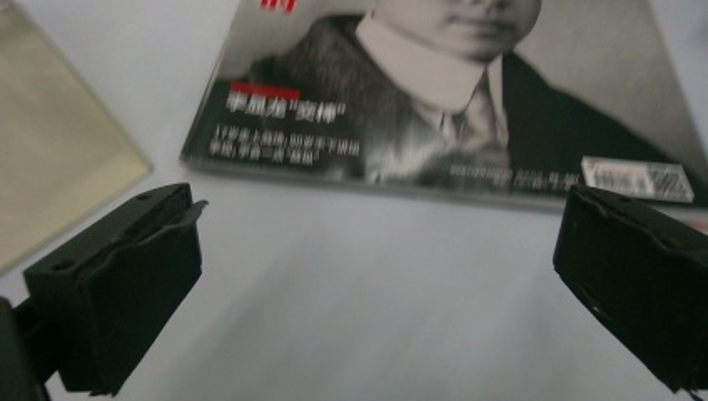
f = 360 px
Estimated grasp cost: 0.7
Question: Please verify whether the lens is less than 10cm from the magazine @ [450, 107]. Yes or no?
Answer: no

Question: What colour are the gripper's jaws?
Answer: Black

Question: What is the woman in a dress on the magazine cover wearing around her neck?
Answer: It's a person in a suit, with a high white collar and tie

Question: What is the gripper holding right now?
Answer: Nothing

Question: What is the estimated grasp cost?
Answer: 0.7

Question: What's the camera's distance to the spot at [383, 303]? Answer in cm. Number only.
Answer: 13

